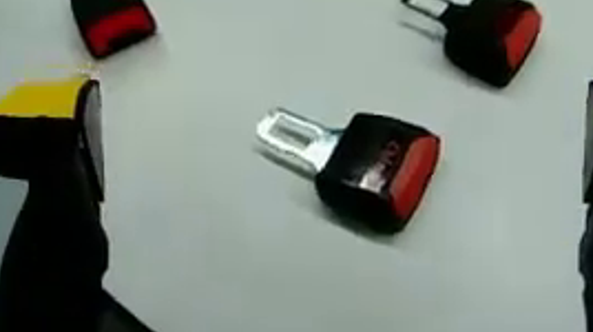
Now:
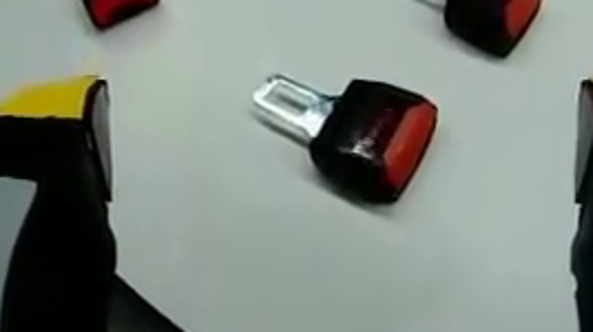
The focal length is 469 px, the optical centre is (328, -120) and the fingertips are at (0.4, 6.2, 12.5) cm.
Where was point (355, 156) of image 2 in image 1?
[361, 189]
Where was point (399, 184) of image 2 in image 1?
[404, 215]
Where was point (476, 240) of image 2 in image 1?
[482, 265]
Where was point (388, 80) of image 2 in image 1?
[391, 114]
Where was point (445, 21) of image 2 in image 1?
[445, 52]
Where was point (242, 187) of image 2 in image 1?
[248, 219]
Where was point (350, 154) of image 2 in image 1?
[356, 188]
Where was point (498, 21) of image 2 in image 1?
[498, 52]
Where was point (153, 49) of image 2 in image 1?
[152, 79]
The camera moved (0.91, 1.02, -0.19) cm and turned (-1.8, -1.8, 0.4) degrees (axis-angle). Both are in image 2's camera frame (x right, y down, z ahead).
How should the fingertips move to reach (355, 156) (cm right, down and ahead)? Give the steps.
Match in image 1: (361, 189)
Lens distortion: too large to triangulate
Depth ~ 17.8 cm
Right of the camera ~ 1.2 cm
Down from the camera ~ 12.0 cm
From the fingertips = (right, down, depth) - fingertips = (1.2, 12.0, 17.8) - (0.4, 6.2, 12.5) = (0.8, 5.8, 5.3) cm
Between the fingers? no
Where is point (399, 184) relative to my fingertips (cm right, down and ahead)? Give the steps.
Match in image 1: (404, 215)
Lens distortion: too large to triangulate
Depth ~ 17.3 cm
Right of the camera ~ 3.1 cm
Down from the camera ~ 13.4 cm
From the fingertips = (right, down, depth) - fingertips = (3.1, 13.4, 17.3) - (0.4, 6.2, 12.5) = (2.7, 7.2, 4.8) cm
Between the fingers? no
